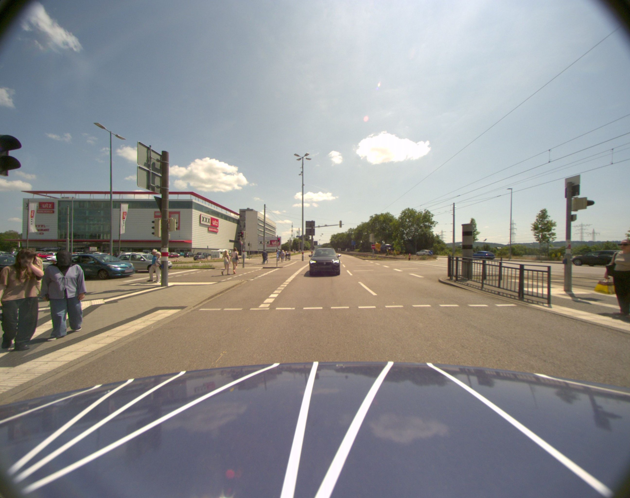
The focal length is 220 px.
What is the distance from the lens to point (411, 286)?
8.97 meters

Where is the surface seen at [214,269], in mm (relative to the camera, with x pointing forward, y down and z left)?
(18374, 1492, 8501)

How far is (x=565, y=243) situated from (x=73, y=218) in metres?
68.2

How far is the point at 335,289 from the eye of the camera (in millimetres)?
8714

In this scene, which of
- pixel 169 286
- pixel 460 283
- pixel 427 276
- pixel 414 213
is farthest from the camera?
pixel 414 213

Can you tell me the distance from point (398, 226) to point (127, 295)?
72369 mm

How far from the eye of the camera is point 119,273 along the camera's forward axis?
13025 millimetres

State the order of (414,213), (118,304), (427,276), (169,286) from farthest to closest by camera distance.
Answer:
(414,213)
(427,276)
(169,286)
(118,304)

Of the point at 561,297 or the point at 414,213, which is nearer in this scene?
the point at 561,297

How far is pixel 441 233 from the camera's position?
64157 mm

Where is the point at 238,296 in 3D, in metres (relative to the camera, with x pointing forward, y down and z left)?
(8.32, 1.67, 2.92)

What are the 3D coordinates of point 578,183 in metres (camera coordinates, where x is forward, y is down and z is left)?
(6.88, -2.11, -8.15)

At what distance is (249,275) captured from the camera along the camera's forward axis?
14.3 meters

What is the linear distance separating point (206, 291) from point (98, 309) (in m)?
3.11

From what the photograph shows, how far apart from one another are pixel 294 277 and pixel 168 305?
23.7ft

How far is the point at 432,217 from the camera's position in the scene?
68.2 meters

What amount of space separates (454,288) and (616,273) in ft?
12.6

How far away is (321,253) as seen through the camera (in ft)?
51.6

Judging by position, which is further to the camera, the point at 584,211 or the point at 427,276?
the point at 427,276

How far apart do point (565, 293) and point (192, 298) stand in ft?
40.4

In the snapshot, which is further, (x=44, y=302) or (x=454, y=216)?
(x=454, y=216)

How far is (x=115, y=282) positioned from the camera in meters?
12.3

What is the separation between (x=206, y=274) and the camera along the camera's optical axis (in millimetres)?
15384
